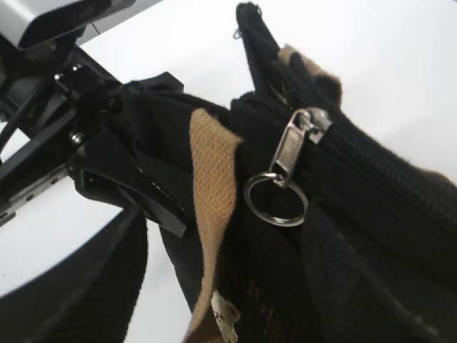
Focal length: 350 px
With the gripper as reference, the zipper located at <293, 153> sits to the right.
